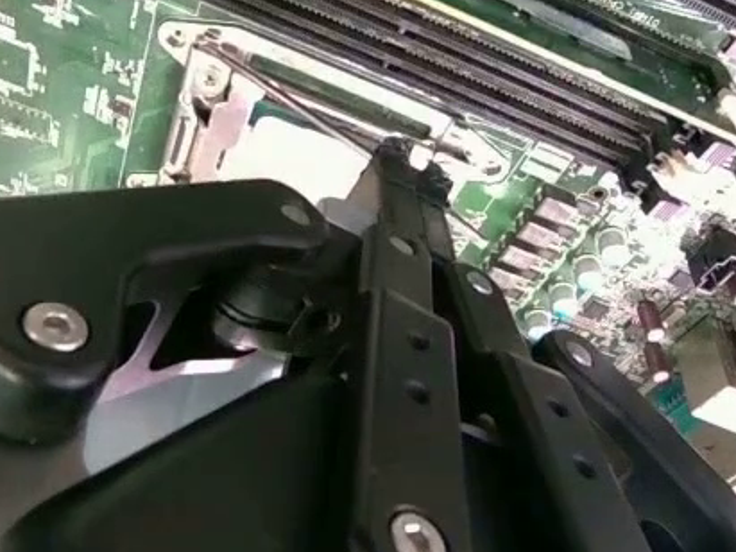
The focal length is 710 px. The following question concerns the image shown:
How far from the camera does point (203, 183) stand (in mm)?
106

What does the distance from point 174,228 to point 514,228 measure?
5.61 inches

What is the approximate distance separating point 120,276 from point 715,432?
0.23m

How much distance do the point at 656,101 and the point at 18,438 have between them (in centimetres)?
13.3

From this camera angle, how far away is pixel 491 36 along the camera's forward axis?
0.17m

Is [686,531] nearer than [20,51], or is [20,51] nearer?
[686,531]

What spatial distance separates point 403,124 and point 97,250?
0.13 metres

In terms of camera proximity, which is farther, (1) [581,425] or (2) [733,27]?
(2) [733,27]

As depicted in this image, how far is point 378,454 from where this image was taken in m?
0.07

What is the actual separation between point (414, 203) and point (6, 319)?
90 mm

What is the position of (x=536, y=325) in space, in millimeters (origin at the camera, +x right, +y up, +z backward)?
(55, -16, -238)

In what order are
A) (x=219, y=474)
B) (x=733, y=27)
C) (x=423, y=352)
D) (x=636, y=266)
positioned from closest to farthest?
(x=219, y=474), (x=423, y=352), (x=733, y=27), (x=636, y=266)

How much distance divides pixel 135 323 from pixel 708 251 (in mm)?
178

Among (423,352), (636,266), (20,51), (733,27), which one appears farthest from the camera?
(636,266)

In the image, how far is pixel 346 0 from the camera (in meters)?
0.17

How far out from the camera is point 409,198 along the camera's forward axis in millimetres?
146

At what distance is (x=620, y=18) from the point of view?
0.17 metres

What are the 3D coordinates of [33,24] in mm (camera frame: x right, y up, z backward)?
(-91, 69, -186)

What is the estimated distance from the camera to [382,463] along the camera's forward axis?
0.229 feet

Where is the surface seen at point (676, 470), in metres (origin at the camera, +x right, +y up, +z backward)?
(0.043, -0.027, -0.101)

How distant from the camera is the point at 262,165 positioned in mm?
203

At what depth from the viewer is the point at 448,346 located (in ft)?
0.31

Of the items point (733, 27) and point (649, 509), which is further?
point (733, 27)
